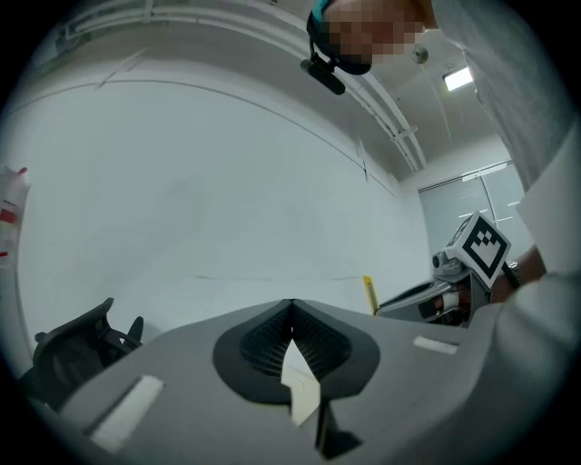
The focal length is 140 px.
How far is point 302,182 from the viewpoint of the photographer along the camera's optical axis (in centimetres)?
80.3

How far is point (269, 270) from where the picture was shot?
0.603 meters

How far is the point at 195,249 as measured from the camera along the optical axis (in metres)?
0.466

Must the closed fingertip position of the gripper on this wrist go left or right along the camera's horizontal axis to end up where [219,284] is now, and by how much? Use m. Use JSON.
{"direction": "left", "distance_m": 0.287}

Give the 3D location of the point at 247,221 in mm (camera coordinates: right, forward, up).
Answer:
(-189, 592, 48)

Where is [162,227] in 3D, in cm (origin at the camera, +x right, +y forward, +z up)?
(-48.5, 41.2, 1.7)

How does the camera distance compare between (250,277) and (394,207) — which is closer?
(250,277)

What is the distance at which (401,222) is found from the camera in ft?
5.593

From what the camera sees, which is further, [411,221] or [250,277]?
[411,221]

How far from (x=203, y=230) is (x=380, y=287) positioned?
142.0 cm

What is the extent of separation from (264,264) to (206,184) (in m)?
0.437

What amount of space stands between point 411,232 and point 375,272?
1474 millimetres

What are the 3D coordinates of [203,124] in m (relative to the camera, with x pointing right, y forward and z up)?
(-0.452, 0.539, 0.565)

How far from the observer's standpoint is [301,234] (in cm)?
73.0

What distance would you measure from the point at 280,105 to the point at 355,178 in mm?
908

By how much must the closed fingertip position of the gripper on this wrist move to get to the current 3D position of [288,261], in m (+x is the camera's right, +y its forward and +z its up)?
(-0.016, 0.551, -0.090)

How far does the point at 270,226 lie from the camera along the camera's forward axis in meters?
0.647

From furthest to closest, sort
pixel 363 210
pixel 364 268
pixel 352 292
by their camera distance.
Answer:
1. pixel 363 210
2. pixel 364 268
3. pixel 352 292

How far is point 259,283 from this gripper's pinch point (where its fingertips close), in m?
0.510

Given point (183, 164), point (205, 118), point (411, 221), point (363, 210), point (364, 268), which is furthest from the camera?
point (411, 221)

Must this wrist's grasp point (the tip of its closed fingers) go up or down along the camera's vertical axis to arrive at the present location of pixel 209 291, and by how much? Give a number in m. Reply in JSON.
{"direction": "down", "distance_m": 0.177}

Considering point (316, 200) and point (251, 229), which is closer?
point (251, 229)

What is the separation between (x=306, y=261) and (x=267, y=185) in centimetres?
44.3

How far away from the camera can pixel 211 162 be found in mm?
545

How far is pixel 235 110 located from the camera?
646 millimetres

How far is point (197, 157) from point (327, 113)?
154.1cm

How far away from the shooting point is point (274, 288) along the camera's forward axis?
599 mm
